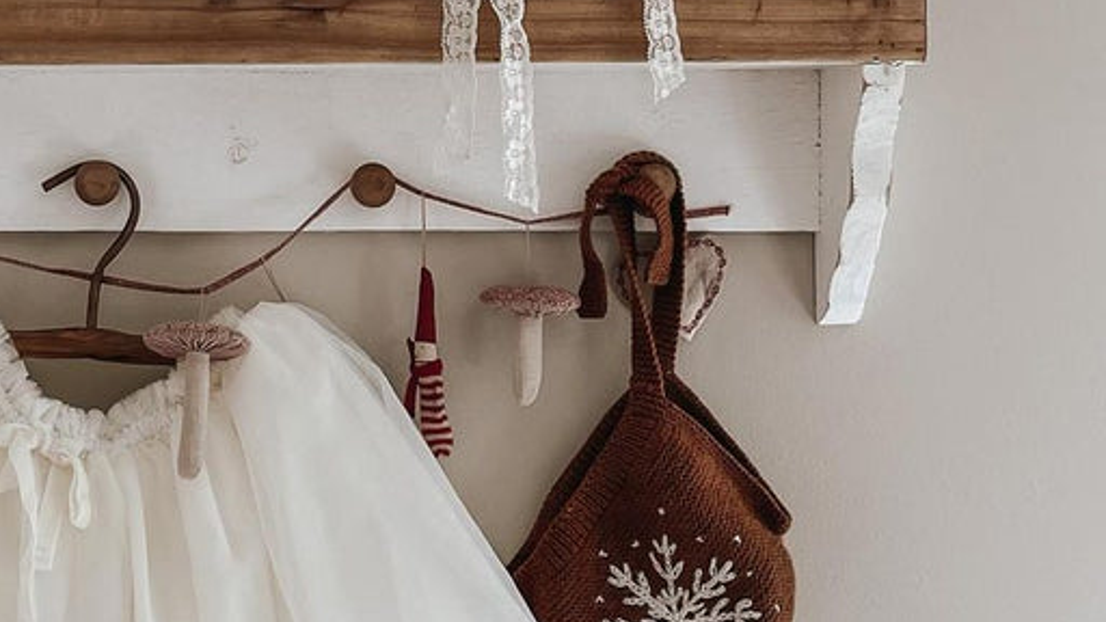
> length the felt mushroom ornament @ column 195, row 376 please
0.08 m
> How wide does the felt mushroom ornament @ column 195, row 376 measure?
0.05 m
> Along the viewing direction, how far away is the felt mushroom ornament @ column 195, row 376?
1.37 m
